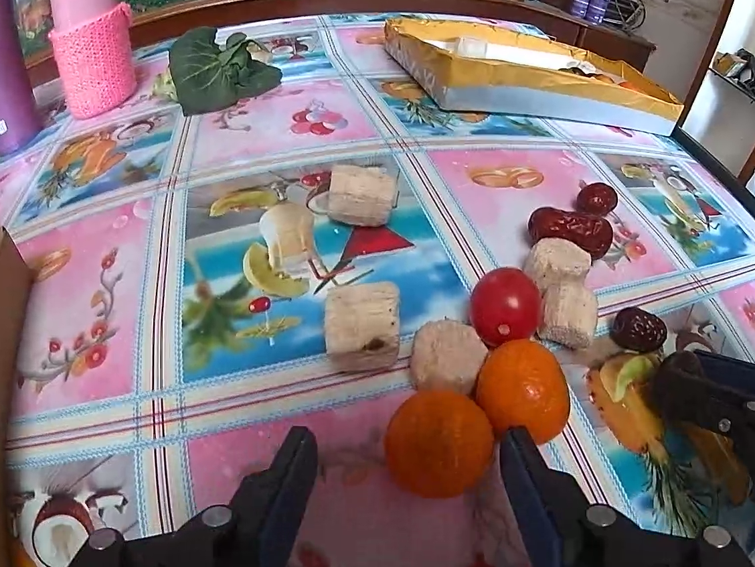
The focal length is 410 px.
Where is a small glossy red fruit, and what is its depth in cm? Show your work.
Location: (505, 300)
Opposite edges: (470, 314), (540, 296)
Size in the image = √((540 - 470)² + (314 - 296)²) = 72 px
Real size ≈ 2.7 cm
Distance = focal length · real size / size in the image = 410 · 2.7 / 72 = 15.4 cm
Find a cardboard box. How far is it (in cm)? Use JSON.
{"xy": [620, 97], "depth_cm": 29.9}
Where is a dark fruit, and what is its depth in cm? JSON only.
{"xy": [639, 330], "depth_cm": 16.1}
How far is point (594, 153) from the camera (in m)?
0.284
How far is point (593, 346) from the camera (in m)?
0.169
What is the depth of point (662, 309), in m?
0.190
